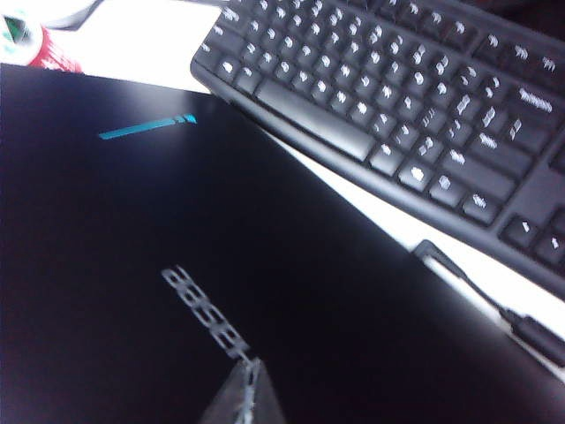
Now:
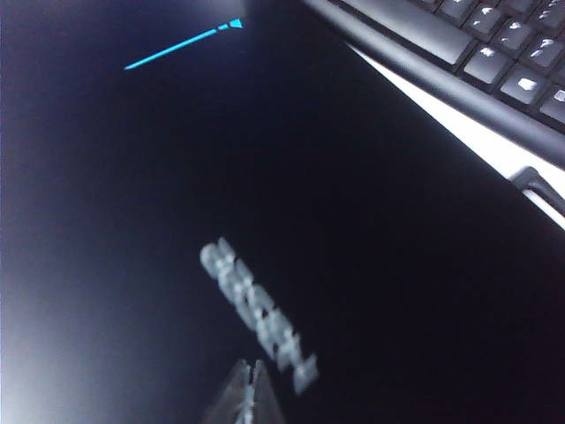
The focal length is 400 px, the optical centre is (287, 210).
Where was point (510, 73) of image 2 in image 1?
[404, 165]
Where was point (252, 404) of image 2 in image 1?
on the gripper
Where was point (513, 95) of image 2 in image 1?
[408, 182]
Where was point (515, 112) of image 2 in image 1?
[411, 195]
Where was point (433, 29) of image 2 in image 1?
[346, 132]
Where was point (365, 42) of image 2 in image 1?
[296, 141]
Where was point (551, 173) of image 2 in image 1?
[443, 241]
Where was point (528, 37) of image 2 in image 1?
[417, 140]
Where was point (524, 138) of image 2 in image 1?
[421, 215]
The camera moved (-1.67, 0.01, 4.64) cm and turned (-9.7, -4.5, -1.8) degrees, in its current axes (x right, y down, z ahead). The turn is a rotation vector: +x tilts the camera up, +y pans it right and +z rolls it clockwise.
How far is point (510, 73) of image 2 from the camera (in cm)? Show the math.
Same point in image 1: (404, 165)
Lens distortion: small
With the camera's turn undone = (404, 165) rotated by (9.7, 4.5, 1.8) degrees = (446, 97)
Parallax in x = 446 − 510 = -64 px
Pixels from centre = 446 − 287 = 159 px
Depth = (focal length × move right − pixels from centre × move ahead) ÷ parallax = (400 × (-1.67) − 159 × 4.64) ÷ (-64) = (-668 − 737.76) ÷ (-64) = -1405.76 ÷ (-64) = 22.0 cm
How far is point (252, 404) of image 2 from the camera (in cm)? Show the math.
Same point in image 1: it moves with the camera, so can't triangulate
Estimated depth ≈ 7.9 cm
